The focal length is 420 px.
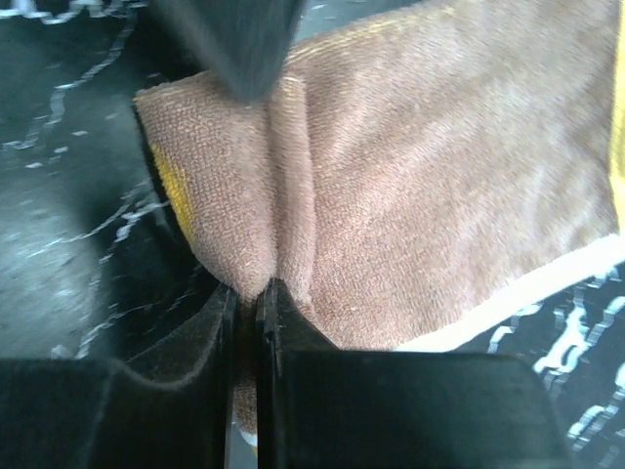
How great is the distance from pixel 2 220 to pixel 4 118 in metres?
0.03

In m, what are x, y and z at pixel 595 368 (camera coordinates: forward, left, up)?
(0.244, -0.154, -0.074)

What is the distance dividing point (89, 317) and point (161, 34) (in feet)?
0.31

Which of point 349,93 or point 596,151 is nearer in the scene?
point 349,93

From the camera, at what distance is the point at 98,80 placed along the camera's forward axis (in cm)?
12.5

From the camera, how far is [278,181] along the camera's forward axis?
0.469 ft

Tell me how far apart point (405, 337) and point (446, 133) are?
8.5 cm

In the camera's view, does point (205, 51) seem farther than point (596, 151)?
No

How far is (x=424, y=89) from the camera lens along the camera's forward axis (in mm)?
168

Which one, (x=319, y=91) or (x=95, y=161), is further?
(x=319, y=91)

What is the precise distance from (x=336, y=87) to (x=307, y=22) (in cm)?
2.4

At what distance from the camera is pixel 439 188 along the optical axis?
0.587ft

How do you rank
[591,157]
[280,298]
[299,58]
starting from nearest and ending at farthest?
[280,298] < [299,58] < [591,157]

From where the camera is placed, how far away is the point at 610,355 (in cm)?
24.8

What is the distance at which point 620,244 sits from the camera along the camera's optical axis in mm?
226

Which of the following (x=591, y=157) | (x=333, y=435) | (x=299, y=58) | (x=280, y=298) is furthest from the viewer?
(x=591, y=157)

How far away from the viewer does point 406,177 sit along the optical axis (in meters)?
0.17

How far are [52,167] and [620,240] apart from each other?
0.26 meters

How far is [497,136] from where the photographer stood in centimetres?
18.6

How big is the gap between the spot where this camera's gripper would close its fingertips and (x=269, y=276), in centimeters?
1.2

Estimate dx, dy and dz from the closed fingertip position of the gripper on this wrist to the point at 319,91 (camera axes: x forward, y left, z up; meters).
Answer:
(0.003, -0.024, 0.069)

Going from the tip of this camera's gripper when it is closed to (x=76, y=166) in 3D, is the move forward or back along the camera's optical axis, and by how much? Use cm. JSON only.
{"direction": "back", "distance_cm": 2.2}

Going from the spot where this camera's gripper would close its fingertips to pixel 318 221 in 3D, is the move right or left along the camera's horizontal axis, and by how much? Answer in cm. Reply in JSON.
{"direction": "right", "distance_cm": 2.4}

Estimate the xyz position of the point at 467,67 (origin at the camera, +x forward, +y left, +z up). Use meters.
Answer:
(0.175, -0.061, 0.066)

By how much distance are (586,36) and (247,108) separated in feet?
0.52

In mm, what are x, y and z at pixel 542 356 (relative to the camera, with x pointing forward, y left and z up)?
(226, -117, -62)

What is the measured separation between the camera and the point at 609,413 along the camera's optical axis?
257 mm
